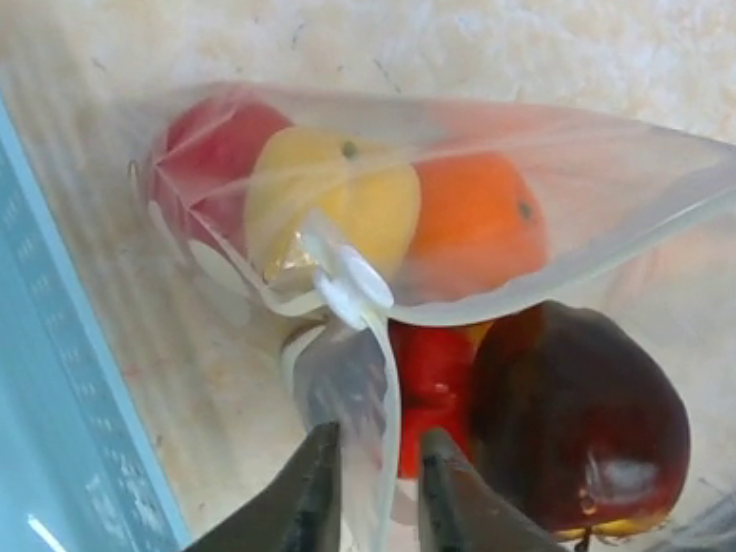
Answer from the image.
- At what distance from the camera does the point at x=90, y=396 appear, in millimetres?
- Approximately 292mm.
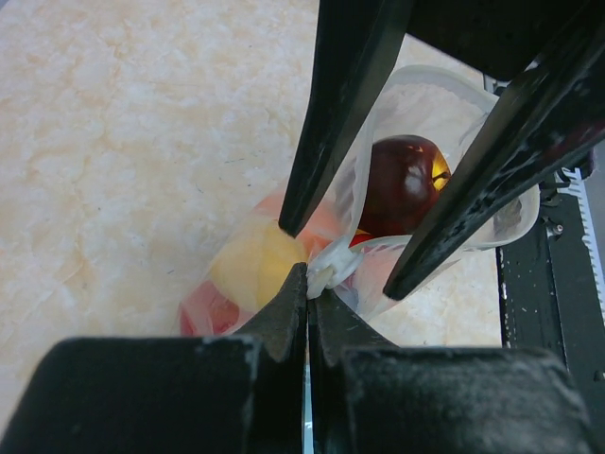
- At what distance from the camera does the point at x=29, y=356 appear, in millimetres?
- Approximately 334mm.
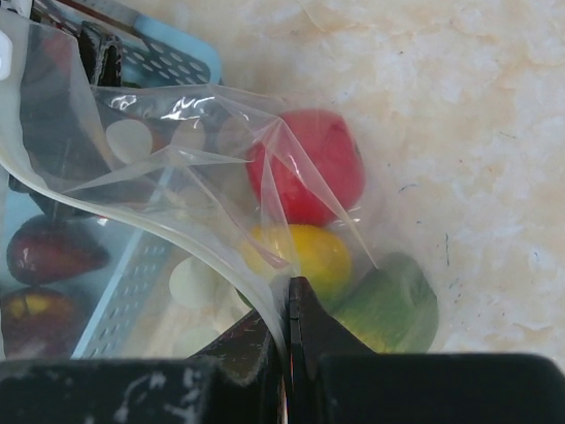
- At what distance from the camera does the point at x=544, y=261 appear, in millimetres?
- Approximately 288mm.
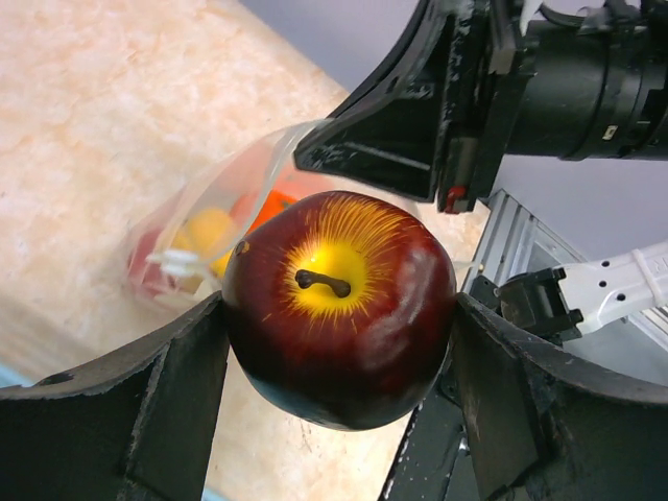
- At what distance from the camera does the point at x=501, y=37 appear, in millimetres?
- Approximately 133mm.
